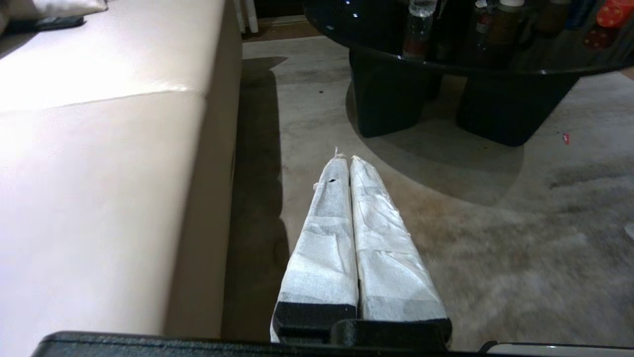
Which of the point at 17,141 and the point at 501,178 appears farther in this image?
the point at 501,178

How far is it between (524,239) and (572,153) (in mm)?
438

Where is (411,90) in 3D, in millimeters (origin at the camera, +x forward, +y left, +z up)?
(1046, -312, 306)

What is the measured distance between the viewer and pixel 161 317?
317 mm

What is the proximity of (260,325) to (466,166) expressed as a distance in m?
0.777

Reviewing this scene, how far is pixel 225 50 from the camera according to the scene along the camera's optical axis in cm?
87.8

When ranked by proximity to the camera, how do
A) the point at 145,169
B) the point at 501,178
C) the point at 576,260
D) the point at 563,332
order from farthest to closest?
the point at 501,178 → the point at 576,260 → the point at 563,332 → the point at 145,169

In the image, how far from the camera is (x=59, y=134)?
527 mm

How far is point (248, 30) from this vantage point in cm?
185.9

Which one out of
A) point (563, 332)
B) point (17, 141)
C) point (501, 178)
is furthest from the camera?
point (501, 178)

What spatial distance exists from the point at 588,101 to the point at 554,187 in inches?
22.65

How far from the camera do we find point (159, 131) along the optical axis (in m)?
0.523

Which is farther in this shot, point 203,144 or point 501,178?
point 501,178

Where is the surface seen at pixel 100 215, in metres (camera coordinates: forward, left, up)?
(0.393, 0.265, -0.038)

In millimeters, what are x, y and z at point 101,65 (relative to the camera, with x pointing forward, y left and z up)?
(710, 478, 265)

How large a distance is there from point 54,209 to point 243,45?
1.549m

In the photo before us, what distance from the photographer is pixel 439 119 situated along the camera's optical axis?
3.954ft

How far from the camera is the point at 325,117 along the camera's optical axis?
49.31 inches

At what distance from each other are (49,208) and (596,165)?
53.80 inches

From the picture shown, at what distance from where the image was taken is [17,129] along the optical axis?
0.546 meters

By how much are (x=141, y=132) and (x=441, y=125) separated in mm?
1008

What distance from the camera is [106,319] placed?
30.6 cm

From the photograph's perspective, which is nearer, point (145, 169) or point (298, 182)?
point (145, 169)
